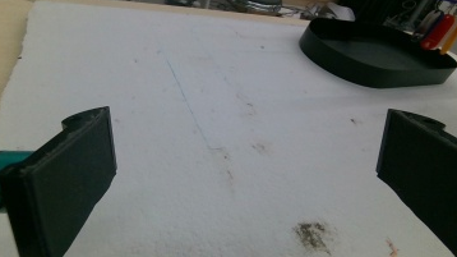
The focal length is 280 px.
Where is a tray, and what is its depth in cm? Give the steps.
Location: (369, 54)
Edges: (302, 37), (449, 74)
Apparent size = sqrt((449 - 302)^2 + (74 - 37)^2) = 152 px
Actual size: about 23.5 cm
Depth = focal length * actual size / apparent size = 280 * 23.5 / 152 = 43.3 cm
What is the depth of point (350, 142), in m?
0.26
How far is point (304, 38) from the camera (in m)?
0.41
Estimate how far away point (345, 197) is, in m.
0.20
